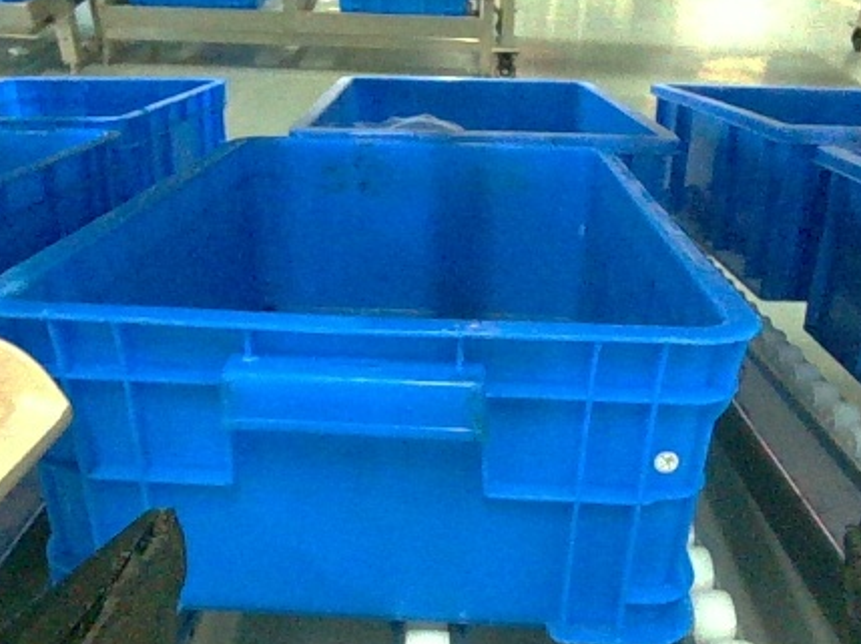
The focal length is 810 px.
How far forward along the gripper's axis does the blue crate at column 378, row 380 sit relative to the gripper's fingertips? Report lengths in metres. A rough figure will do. 0.18 m
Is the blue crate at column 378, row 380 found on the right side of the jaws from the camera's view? No
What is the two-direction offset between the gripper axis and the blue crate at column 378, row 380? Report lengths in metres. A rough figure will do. 0.03 m to the left / 0.09 m down
